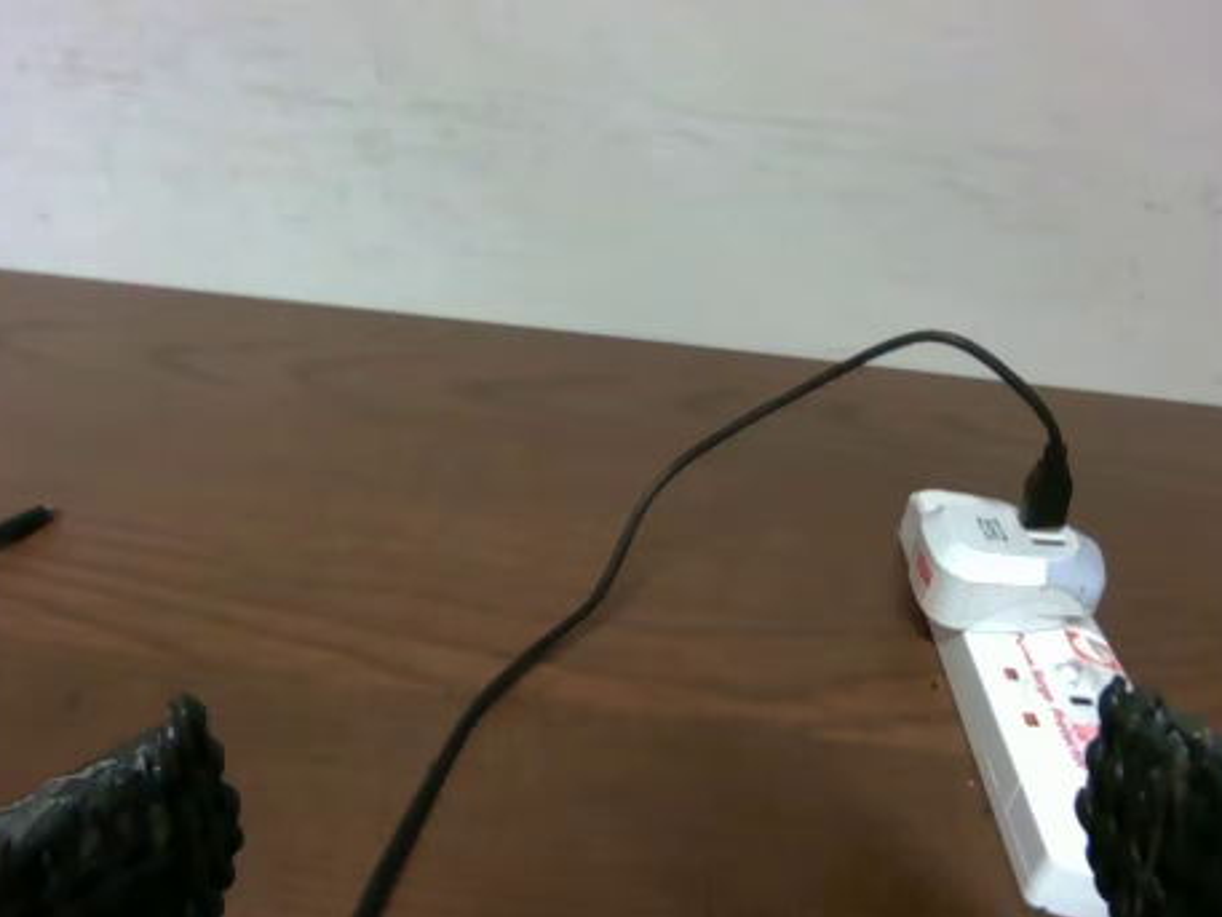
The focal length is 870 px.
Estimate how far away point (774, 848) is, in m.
0.275
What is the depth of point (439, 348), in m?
0.583
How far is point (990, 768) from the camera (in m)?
0.300
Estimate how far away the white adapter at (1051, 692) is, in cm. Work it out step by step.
Real size ≈ 6.4 cm
Endpoints: (964, 723), (1120, 668)
Size in the image = √((1120 − 964)² + (723 − 668)²) = 165 px
Depth = focal length × real size ÷ size in the image = 870 × 6.4 ÷ 165 = 33.7 cm
